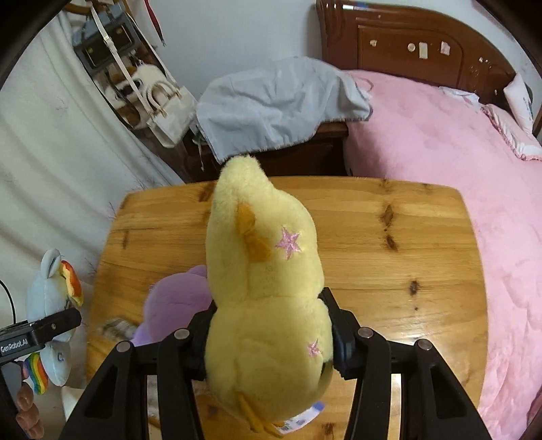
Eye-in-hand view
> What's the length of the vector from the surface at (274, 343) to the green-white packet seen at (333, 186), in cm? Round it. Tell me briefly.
I can't see the green-white packet here.
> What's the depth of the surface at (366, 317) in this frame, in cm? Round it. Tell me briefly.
The depth is 20 cm.
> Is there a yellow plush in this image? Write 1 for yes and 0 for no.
1
